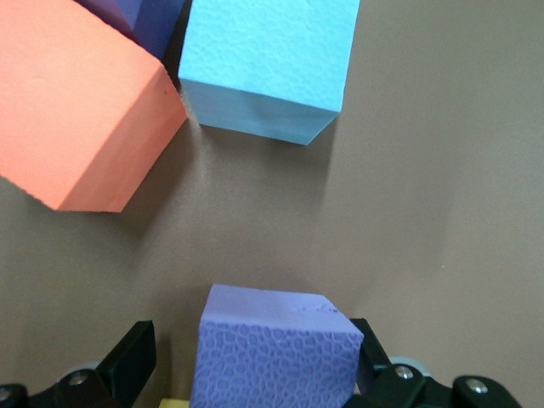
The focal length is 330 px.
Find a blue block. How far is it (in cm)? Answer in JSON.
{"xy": [263, 64], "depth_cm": 11.5}
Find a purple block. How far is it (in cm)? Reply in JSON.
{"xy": [276, 348], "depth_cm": 11.7}
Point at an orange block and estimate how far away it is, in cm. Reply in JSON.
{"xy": [91, 106], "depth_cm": 11.0}
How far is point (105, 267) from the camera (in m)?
0.16
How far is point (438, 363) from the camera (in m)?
0.18
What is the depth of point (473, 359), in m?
0.18
